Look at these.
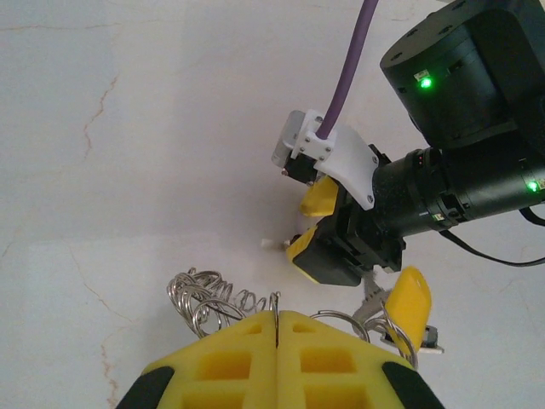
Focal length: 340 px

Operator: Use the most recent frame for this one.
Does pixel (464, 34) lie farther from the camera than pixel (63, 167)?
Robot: No
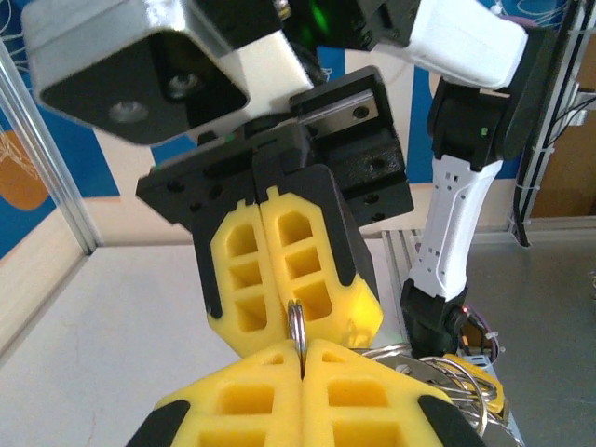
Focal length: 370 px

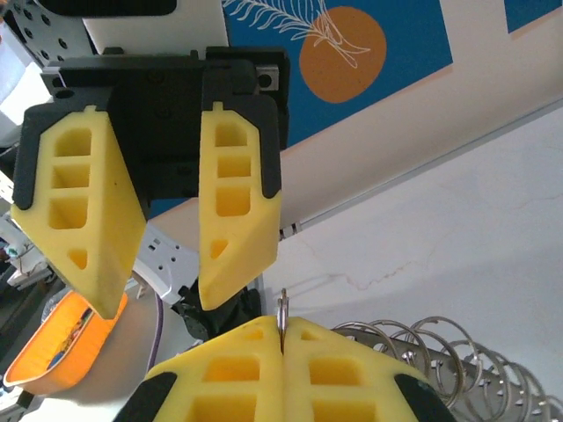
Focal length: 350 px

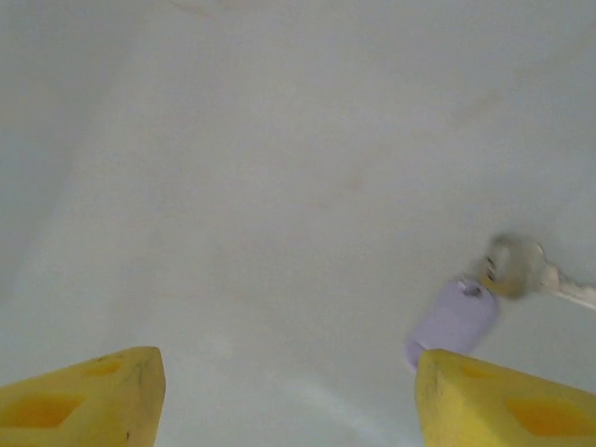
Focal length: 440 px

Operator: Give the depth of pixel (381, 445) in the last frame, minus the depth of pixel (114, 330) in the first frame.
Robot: -2.0 inches
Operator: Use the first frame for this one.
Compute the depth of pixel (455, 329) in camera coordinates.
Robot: Approximately 14.2 inches
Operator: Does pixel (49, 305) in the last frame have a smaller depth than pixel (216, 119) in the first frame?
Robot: Yes
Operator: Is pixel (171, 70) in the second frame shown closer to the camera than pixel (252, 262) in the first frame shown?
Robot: Yes
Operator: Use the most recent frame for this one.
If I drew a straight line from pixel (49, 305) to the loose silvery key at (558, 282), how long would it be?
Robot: Approximately 11.9 inches
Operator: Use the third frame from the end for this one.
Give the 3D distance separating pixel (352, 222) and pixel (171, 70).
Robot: Approximately 2.8 inches
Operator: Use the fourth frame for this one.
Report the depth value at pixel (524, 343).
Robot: Approximately 7.1 inches
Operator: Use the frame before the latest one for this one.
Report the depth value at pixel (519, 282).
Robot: Approximately 15.7 inches
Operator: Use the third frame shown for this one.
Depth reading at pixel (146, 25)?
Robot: Approximately 5.2 inches
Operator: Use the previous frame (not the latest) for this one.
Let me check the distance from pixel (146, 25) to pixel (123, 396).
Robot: Approximately 23.3 inches
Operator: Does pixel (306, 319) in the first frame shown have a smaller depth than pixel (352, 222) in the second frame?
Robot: Yes
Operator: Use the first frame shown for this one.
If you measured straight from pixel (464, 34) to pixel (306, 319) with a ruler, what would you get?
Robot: Approximately 5.8 inches
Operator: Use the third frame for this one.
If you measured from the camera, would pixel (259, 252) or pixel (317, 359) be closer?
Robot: Pixel (317, 359)
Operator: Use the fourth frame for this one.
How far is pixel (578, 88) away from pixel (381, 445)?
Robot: Approximately 6.8 inches
